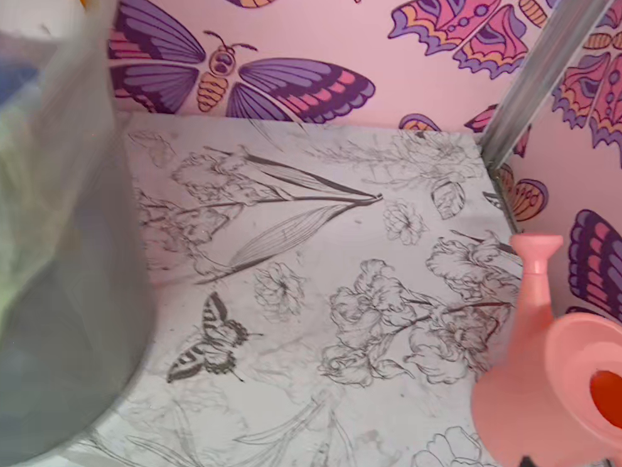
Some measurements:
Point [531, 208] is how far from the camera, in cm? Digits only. 57.9
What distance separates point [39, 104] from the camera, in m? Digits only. 0.141
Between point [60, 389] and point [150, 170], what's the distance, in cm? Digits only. 28.4
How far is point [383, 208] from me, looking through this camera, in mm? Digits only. 522
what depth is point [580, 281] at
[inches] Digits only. 19.1
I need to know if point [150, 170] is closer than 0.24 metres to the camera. no
